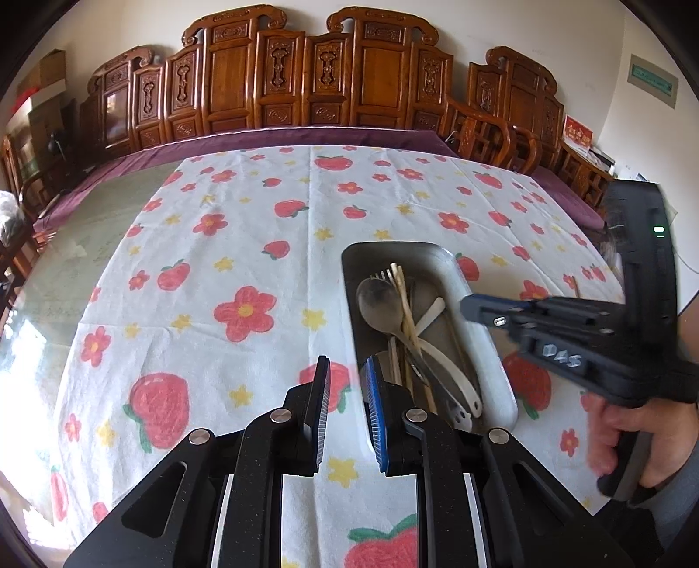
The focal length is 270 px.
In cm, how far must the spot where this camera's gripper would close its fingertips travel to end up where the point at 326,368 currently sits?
2.2

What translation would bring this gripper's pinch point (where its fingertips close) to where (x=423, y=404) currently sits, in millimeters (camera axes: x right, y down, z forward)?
(64, 57, 80)

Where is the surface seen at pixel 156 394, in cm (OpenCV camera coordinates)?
(-18.8, 9.5, 20.0)

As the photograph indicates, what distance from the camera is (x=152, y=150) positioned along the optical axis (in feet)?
2.939

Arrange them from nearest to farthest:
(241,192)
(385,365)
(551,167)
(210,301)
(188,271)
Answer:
(385,365) < (210,301) < (188,271) < (241,192) < (551,167)

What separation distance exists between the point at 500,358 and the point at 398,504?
18.5cm

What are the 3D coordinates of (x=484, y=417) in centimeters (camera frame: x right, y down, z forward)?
(12.6, 11.1, 20.9)

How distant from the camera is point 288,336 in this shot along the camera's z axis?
258mm

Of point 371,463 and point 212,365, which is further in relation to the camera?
point 212,365

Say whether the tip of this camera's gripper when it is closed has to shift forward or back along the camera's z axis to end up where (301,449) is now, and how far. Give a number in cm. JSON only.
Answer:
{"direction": "back", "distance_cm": 6.4}

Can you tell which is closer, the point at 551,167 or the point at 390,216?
the point at 390,216

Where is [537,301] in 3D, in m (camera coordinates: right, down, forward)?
(0.140, 0.003, 0.165)

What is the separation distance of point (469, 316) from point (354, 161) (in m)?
0.463

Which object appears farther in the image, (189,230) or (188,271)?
(189,230)

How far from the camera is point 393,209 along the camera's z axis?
0.411 m

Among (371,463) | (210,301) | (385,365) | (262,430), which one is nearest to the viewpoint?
(262,430)

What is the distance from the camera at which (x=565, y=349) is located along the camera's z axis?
94 mm

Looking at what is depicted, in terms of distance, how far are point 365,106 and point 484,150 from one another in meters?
0.578

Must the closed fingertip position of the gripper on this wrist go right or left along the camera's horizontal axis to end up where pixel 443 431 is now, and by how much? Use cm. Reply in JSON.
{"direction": "right", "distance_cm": 2.8}

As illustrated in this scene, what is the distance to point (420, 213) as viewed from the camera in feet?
1.351

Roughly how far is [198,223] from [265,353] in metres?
0.255

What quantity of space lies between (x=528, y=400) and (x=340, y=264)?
24.5cm

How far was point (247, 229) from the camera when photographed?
35.4 cm

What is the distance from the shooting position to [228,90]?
0.871 metres

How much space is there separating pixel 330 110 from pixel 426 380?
1.222 metres

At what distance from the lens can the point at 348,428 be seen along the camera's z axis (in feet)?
0.677

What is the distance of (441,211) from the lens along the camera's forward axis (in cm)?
42.6
